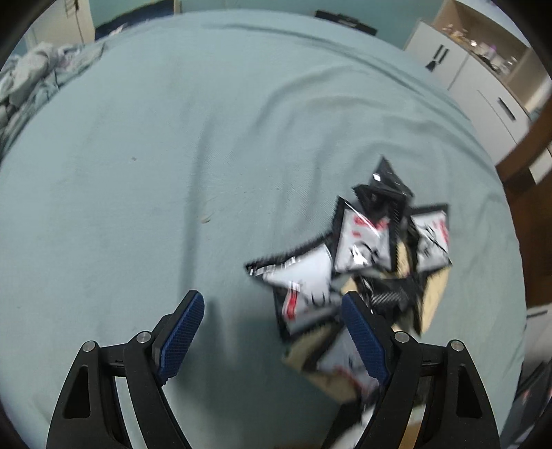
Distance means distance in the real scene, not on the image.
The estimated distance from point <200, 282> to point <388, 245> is 6 inches.
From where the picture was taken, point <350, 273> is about 6 inches away.
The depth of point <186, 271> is 5 inches.
